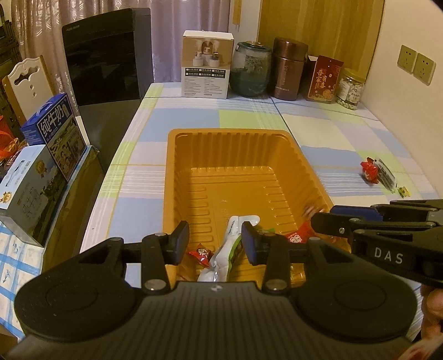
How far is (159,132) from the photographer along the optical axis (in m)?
0.432

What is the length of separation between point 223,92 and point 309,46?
1.216ft

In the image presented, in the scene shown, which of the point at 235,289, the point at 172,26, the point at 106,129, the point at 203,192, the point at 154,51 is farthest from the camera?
the point at 154,51

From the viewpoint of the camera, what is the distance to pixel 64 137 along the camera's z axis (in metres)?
0.621

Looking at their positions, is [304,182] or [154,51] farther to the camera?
[154,51]

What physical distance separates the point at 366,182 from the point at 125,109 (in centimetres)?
85.9

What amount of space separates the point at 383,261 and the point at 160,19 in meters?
1.582

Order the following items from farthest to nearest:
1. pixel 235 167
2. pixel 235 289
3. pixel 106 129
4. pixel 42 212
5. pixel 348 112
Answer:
1. pixel 106 129
2. pixel 348 112
3. pixel 42 212
4. pixel 235 167
5. pixel 235 289

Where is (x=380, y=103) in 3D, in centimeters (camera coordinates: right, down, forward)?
(64.8, -27.9, 58.3)

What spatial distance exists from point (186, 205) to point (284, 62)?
513 millimetres

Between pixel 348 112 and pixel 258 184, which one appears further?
pixel 348 112

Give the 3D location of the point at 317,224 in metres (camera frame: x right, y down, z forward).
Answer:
(0.092, 0.045, 0.167)

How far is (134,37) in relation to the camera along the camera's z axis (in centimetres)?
57.1

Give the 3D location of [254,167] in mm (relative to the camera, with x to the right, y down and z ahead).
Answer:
(71, -13, 372)

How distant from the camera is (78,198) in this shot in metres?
0.708

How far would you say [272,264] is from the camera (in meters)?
0.073

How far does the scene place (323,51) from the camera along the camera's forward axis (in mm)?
570

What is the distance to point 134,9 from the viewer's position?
0.501m

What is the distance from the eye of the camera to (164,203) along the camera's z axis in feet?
0.734

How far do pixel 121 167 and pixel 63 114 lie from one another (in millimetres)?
521

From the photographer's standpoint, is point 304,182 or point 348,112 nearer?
point 304,182

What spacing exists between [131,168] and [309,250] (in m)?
0.331

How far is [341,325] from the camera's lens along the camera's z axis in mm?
36
